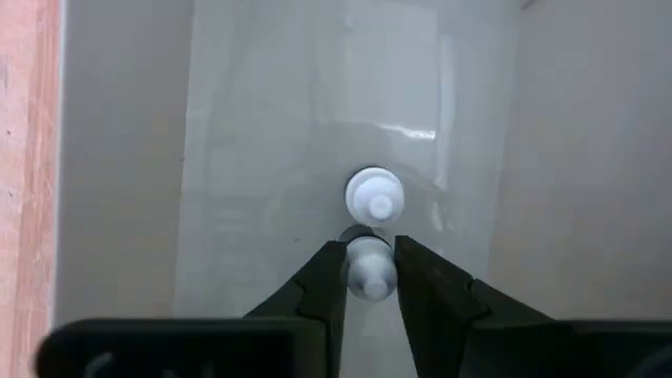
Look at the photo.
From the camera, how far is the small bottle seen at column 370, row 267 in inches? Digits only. 3.4
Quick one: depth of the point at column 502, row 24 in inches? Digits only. 4.8
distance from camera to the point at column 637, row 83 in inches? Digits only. 4.9
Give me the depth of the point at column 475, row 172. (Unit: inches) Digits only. 5.0
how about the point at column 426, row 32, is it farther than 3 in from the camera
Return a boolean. true
